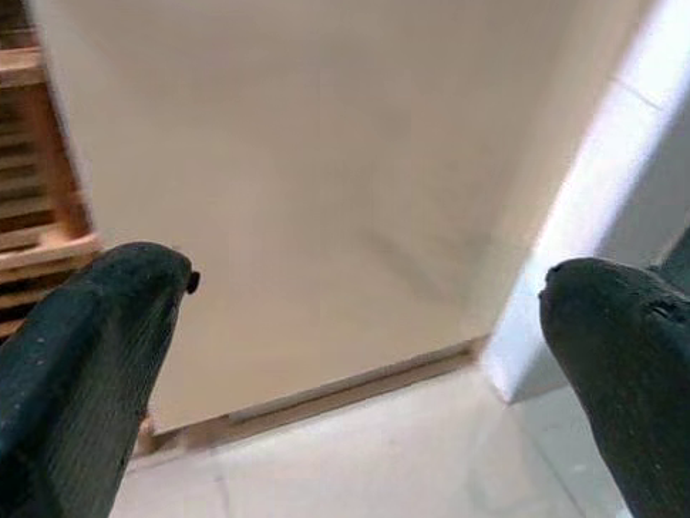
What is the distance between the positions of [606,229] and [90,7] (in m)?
0.60

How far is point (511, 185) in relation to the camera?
69.8cm

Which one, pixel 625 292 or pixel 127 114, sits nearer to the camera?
pixel 625 292

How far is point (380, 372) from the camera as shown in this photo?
1.03 metres

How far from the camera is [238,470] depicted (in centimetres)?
89.8

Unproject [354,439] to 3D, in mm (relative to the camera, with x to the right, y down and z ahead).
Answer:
(15, 290, 951)

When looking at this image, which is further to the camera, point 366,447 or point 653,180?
point 366,447

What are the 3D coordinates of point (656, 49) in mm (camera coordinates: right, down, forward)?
(303, -205, 559)

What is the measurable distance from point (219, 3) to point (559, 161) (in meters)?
0.47

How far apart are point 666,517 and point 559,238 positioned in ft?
2.35

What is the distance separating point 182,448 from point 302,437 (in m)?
0.19

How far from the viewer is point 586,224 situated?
0.70 m

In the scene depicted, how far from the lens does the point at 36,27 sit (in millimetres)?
355

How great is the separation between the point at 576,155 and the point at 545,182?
50 millimetres

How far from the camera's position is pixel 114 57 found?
1.271 feet

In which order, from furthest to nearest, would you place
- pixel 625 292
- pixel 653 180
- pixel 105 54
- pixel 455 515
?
pixel 455 515
pixel 653 180
pixel 105 54
pixel 625 292

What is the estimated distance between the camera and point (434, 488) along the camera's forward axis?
0.91 m

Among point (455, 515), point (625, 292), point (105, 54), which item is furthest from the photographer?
point (455, 515)

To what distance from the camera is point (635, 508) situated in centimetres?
8.3

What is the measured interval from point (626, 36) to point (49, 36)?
1.760ft

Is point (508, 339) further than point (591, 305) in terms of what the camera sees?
Yes

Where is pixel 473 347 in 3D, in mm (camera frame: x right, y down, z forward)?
(227, 157, 1047)

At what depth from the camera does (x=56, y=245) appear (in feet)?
1.81
